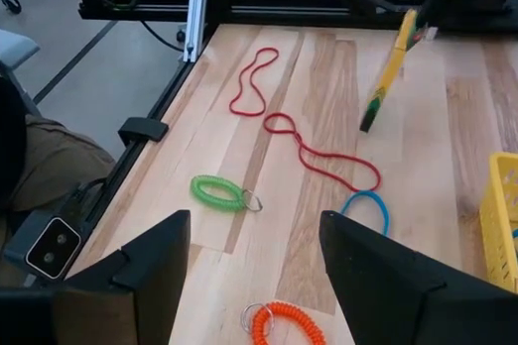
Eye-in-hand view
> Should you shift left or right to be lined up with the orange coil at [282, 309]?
right
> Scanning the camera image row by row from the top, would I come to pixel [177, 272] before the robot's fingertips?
no
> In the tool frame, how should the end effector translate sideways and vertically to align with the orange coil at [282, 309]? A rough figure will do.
right 3 cm; down 13 cm
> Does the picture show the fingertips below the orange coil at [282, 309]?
no
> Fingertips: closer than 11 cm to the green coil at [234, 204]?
no
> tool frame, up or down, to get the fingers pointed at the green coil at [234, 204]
down
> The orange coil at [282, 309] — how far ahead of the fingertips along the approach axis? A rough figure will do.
9 cm
